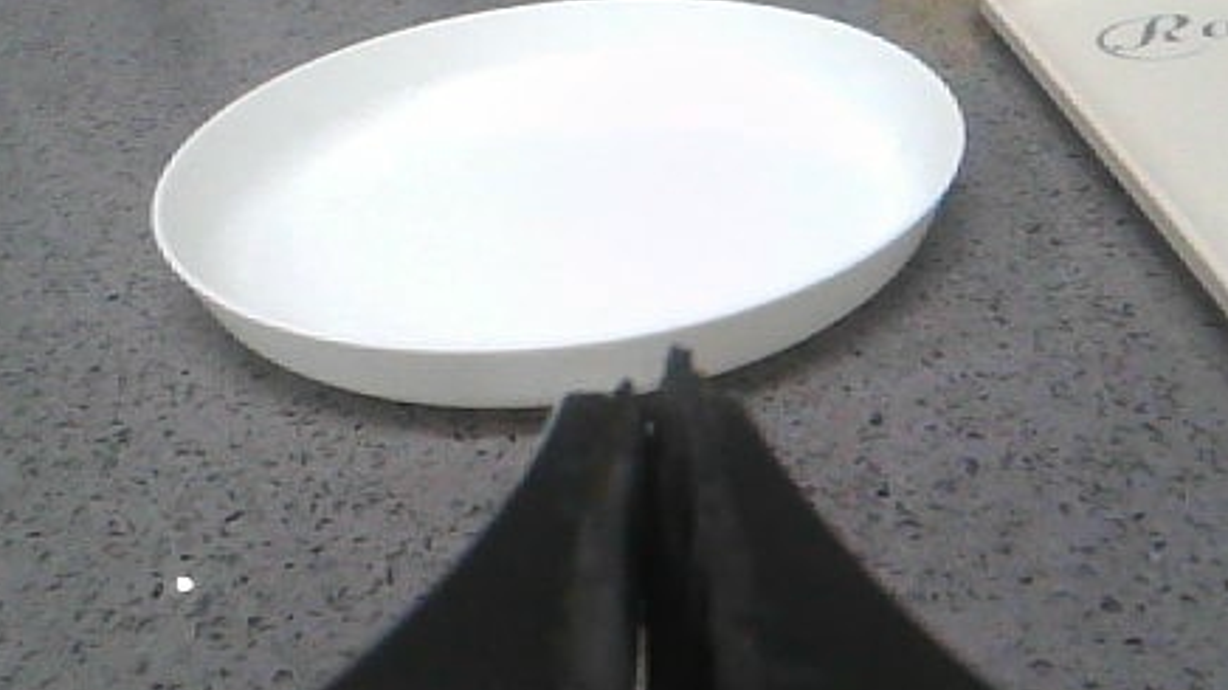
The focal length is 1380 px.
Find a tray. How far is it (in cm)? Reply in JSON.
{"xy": [488, 209], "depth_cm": 33.2}
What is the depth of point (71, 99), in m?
0.423
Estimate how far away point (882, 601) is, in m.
0.081
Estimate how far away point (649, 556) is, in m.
0.104
